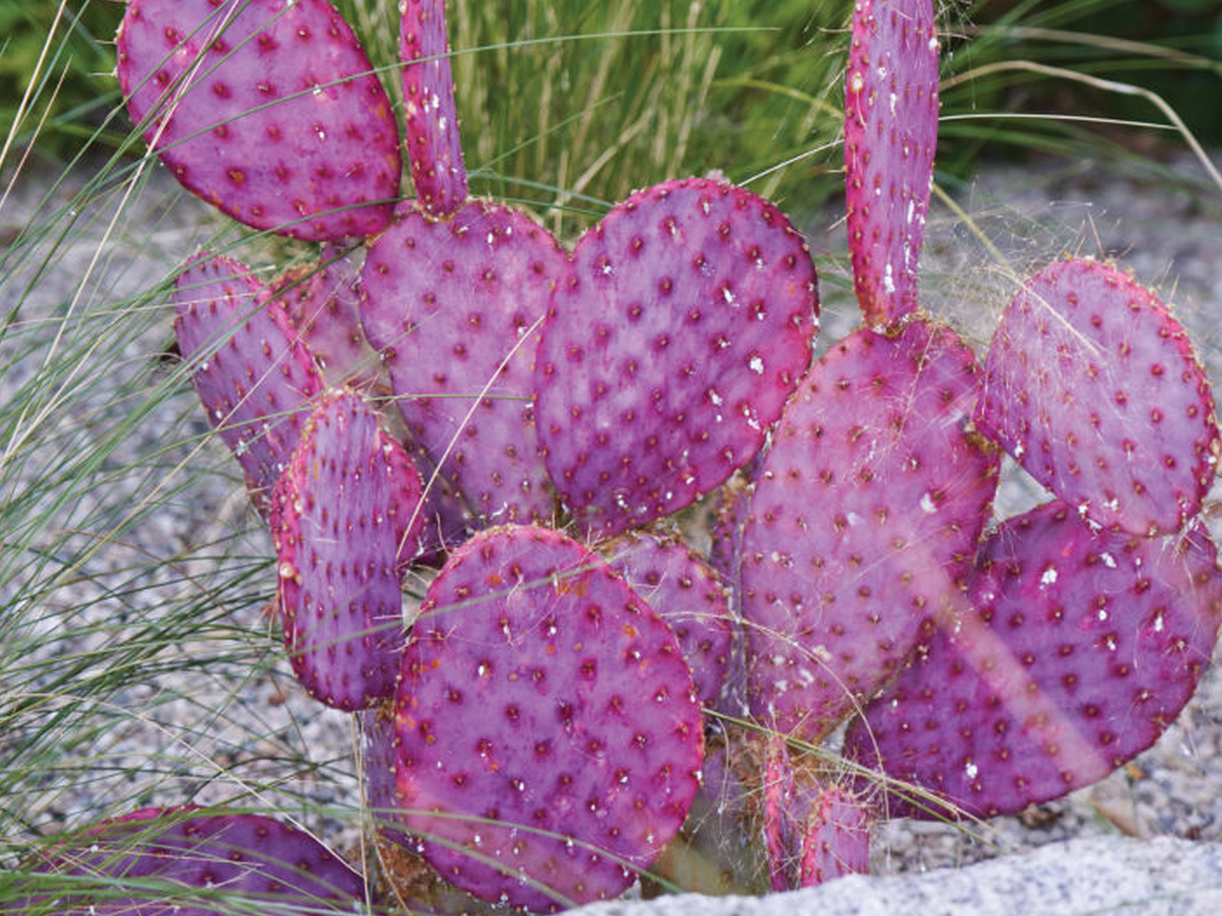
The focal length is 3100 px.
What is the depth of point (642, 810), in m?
1.284
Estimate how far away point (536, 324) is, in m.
1.386
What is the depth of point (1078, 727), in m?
1.355
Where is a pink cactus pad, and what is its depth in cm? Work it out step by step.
Position in the image: (859, 524)
Edges: (788, 732), (930, 324)
Apparent size = sqrt((930 - 788)^2 + (732 - 324)^2) = 432 px
True size: about 18.7 cm
Distance = focal length * true size / apparent size = 3100 * 18.7 / 432 = 134.2 cm
